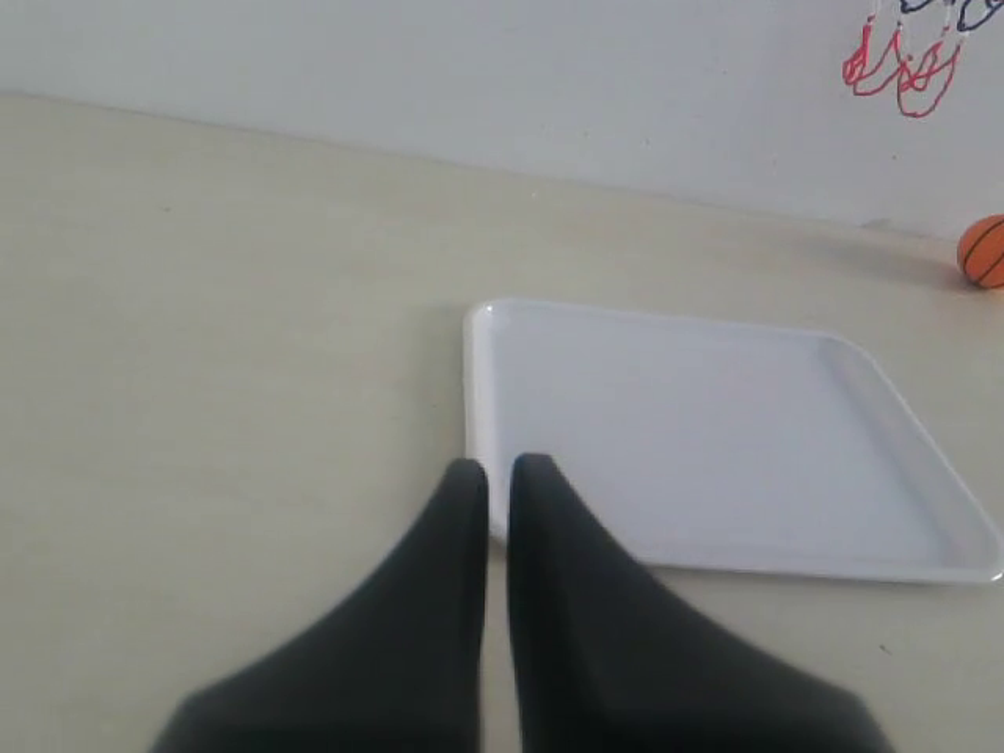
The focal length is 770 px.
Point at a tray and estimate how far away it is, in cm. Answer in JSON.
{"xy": [482, 369], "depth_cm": 43.0}
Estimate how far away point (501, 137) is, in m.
0.645
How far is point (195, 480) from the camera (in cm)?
33.7
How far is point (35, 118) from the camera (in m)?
0.599
